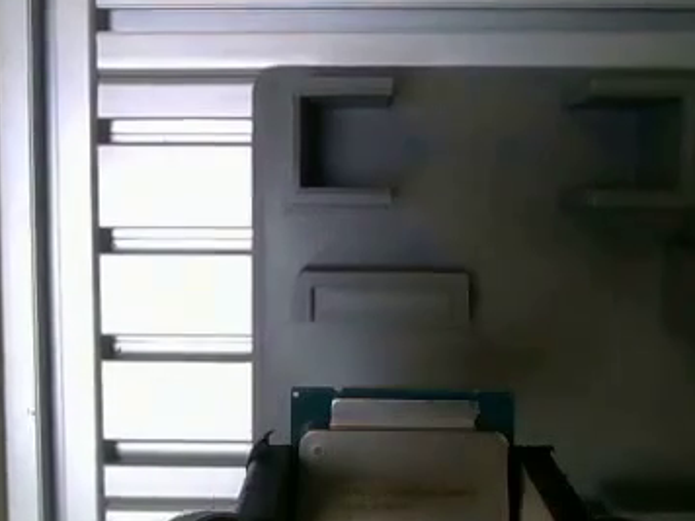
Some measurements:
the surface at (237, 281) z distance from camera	28.1 cm
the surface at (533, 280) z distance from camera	27.3 cm
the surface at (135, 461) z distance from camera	28.9 cm
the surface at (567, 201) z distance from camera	27.0 cm
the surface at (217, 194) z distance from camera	27.8 cm
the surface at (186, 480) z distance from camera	28.9 cm
